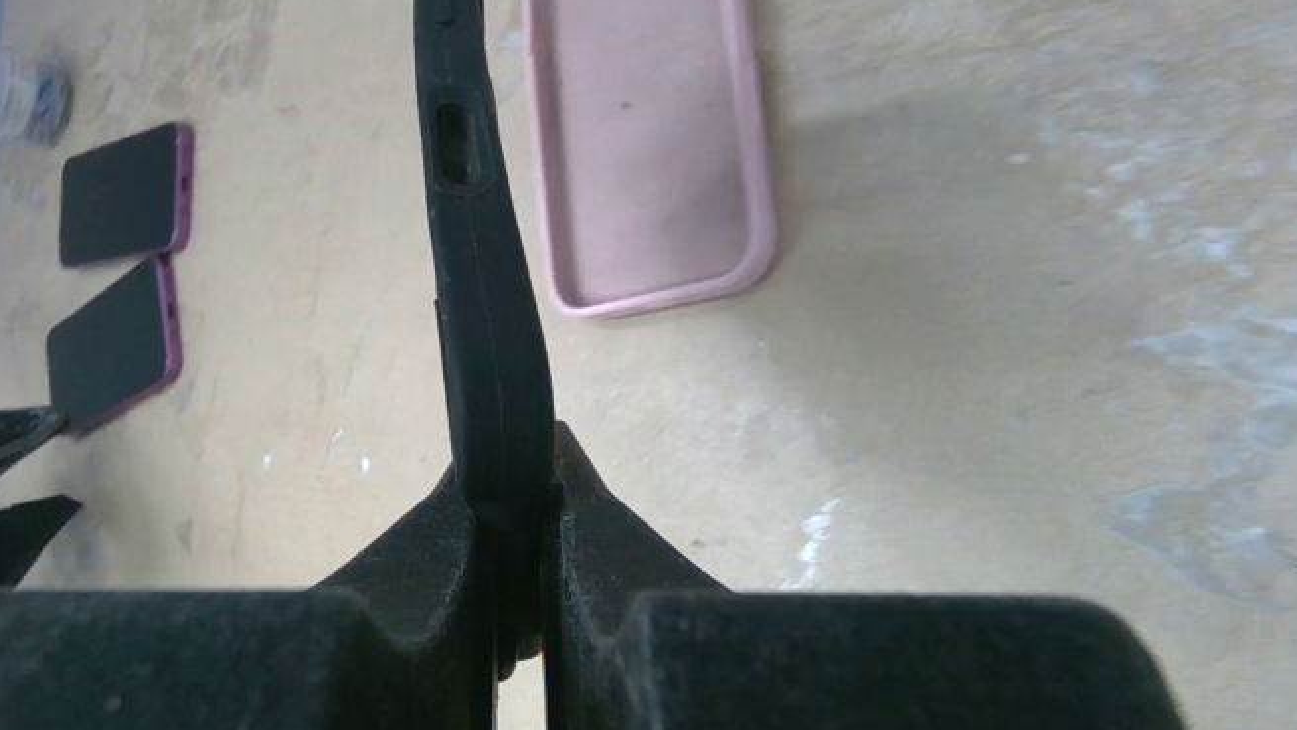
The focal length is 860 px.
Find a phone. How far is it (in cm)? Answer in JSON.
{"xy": [121, 179], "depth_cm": 48.9}
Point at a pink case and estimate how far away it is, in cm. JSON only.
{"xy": [639, 16], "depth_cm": 26.7}
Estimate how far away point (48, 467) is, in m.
0.560
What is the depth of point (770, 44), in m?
0.241
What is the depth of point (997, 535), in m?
0.198
